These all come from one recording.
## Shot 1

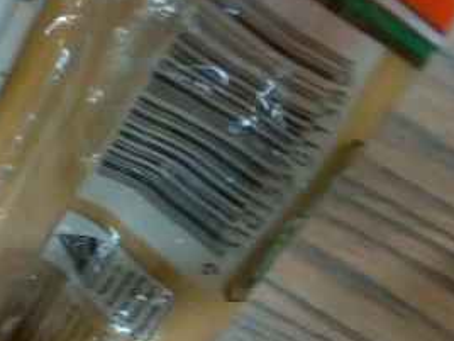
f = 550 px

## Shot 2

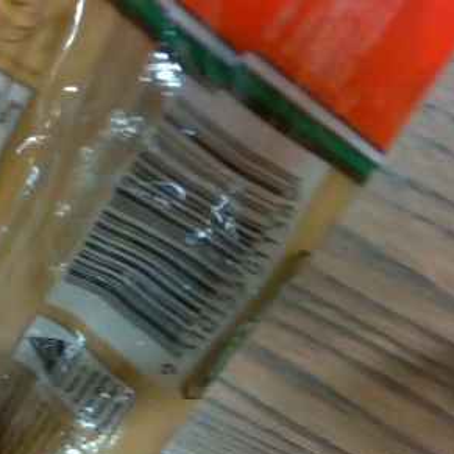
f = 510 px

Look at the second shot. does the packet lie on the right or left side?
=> left
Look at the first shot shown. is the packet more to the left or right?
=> left
